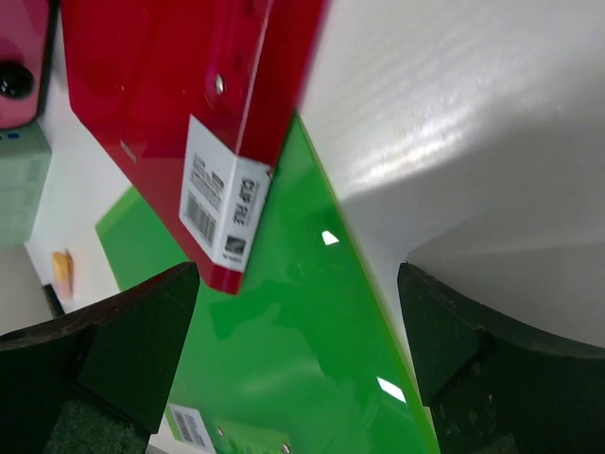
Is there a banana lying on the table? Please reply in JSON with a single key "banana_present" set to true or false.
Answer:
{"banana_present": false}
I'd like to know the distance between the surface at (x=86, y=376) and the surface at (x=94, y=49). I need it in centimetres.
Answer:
26.4 centimetres
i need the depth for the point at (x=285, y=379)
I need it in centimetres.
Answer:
22.4 centimetres
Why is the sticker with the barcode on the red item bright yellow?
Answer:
The sticker on the red item is actually white, not yellow.
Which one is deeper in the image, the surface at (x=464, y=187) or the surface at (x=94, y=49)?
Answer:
the surface at (x=94, y=49)
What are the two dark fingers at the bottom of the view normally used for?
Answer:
They are gripper fingers, normally used for grasping and holding objects.
